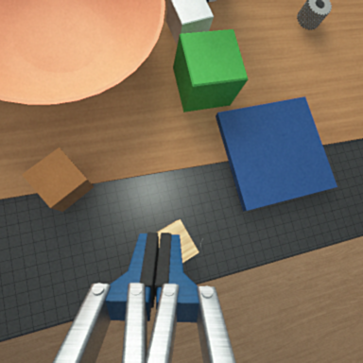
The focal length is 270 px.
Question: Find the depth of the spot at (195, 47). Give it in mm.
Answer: about 212mm

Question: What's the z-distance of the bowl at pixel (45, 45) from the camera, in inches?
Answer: about 9.4in

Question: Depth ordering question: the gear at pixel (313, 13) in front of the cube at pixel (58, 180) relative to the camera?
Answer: nope

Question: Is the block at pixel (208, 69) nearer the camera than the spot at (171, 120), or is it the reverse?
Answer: the block at pixel (208, 69)

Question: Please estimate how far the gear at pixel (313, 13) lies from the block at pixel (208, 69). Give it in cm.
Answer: about 15.5cm

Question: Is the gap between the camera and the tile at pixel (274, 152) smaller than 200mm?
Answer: nope

